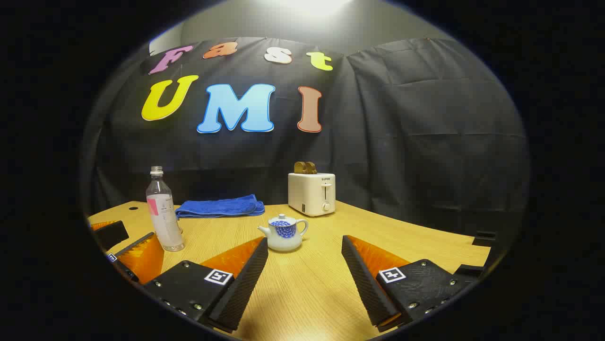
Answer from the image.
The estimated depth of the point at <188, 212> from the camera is 41.3 centimeters.
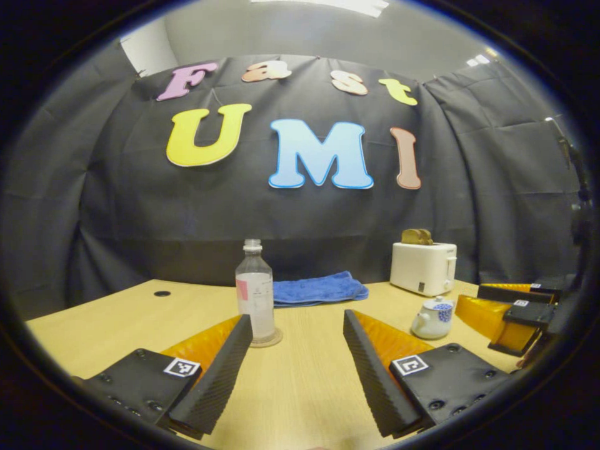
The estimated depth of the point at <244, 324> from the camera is 12.1 centimeters.
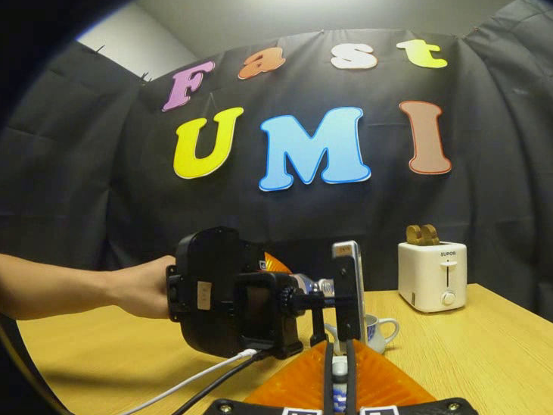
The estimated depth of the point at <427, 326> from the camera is 34.8 centimeters.
